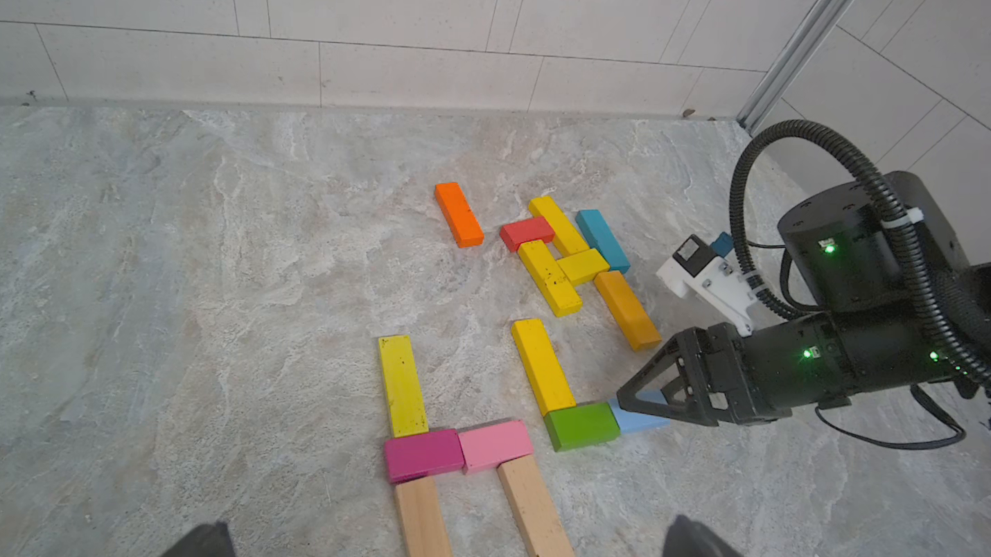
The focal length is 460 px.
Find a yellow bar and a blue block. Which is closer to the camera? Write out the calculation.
Yellow bar: at (394, 346), depth ≈ 41.0 cm
Blue block: at (592, 224), depth ≈ 56.1 cm
Comparison: 41.0 < 56.1
Closer: yellow bar
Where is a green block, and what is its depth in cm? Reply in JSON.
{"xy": [579, 426], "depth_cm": 39.7}
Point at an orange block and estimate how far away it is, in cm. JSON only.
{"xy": [463, 224], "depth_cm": 51.9}
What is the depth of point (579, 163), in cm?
66.1
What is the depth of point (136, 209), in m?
0.457
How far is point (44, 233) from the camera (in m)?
0.421
